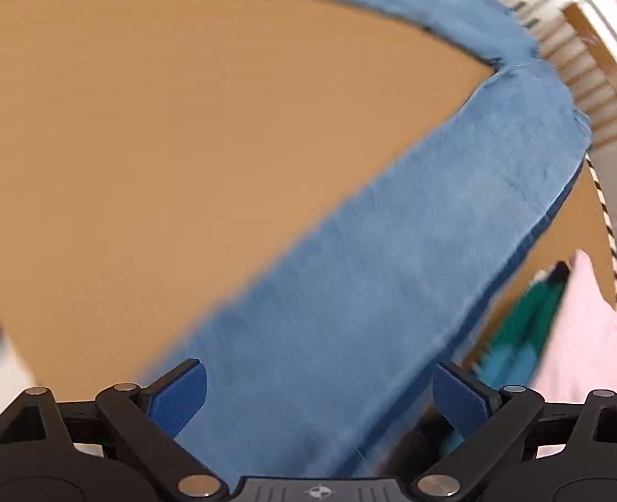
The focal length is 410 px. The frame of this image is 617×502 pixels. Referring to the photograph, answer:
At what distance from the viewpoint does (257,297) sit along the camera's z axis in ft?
0.658

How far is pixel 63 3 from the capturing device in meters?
0.199

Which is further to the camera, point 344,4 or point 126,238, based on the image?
point 344,4

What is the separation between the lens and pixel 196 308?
0.188 metres

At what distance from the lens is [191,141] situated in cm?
21.6

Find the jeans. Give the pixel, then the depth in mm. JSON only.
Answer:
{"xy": [372, 237], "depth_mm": 251}

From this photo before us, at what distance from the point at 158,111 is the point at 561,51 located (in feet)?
4.049

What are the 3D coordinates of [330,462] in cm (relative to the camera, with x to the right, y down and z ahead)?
(1.0, 10.7, 18.7)

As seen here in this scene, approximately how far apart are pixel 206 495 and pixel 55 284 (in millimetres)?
141

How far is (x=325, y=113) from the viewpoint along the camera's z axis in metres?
0.278

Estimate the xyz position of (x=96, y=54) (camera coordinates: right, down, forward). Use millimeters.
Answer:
(-129, -121, 202)

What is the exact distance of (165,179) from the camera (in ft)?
0.660

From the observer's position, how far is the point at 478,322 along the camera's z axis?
0.277 m

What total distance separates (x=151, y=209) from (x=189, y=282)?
0.042m

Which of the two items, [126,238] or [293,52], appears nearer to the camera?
[126,238]

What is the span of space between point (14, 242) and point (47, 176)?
0.037m

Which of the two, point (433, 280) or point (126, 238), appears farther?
point (433, 280)

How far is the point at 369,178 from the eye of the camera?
0.906ft
